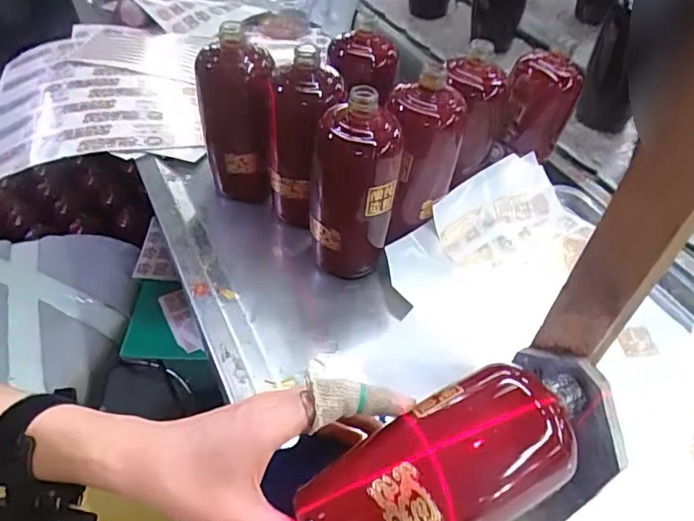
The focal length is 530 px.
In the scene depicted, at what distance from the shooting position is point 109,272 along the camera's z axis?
2.884ft

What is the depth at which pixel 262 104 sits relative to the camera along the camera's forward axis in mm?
511

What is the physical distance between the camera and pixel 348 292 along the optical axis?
0.539 m

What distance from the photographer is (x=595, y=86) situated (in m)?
0.701

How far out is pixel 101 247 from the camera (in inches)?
36.11

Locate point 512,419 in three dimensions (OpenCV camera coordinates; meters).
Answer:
(0.095, 0.091, 0.301)

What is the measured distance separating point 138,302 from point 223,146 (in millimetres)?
365

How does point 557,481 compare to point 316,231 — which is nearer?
point 557,481

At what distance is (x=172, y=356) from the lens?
0.784 meters

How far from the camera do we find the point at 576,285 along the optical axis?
33.6 cm

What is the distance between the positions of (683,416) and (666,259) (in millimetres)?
224

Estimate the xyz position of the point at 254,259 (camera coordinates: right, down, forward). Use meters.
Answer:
(-0.102, -0.001, 0.582)

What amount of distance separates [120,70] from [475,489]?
768mm

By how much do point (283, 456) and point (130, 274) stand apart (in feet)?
1.968

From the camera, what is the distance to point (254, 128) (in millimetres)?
539

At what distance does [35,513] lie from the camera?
0.324 meters

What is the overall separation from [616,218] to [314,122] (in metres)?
0.328

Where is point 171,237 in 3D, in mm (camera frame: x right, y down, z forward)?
(-190, -25, 568)

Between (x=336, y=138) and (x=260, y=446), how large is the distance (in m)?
0.271

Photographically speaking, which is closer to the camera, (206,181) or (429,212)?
(429,212)

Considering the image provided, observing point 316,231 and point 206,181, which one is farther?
point 206,181

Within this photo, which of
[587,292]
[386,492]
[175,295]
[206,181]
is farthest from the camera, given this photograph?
[175,295]

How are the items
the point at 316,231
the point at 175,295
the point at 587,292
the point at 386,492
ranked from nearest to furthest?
the point at 386,492, the point at 587,292, the point at 316,231, the point at 175,295
